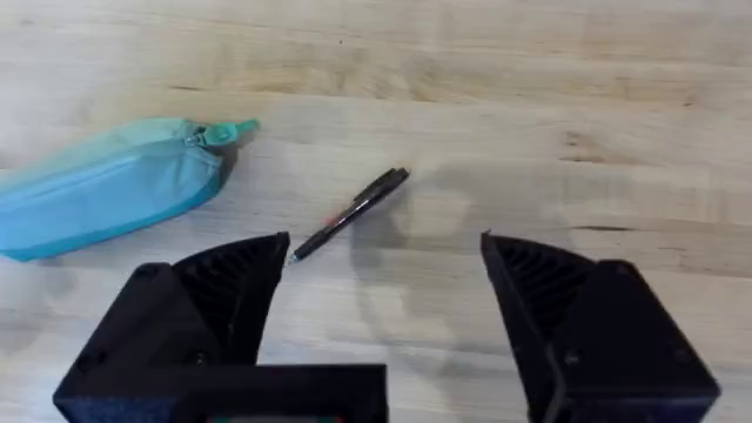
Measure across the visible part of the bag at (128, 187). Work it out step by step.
Actual span: about 8.7 cm
Opposite edges: (110, 132), (142, 227)
Span in the image = sqrt((142 - 110)^2 + (227 - 132)^2) = 100 px
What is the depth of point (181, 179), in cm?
36.0
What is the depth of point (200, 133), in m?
0.362
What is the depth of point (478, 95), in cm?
38.9
